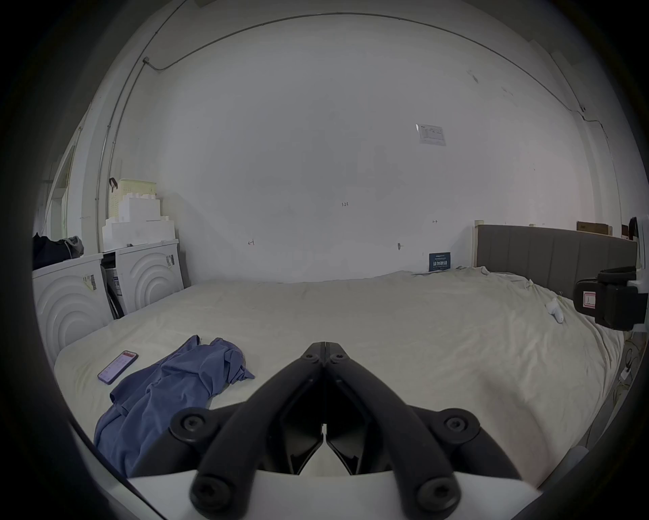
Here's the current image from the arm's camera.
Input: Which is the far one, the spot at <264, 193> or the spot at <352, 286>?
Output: the spot at <264, 193>
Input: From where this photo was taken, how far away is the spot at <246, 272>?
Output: 127.0 cm
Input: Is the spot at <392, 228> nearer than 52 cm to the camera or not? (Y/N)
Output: N
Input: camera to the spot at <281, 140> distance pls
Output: 110.7 cm
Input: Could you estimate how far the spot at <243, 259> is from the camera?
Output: 125.8 cm
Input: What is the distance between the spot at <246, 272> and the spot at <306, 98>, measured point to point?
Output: 131.6 cm
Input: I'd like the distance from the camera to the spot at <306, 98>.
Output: 103.4 cm
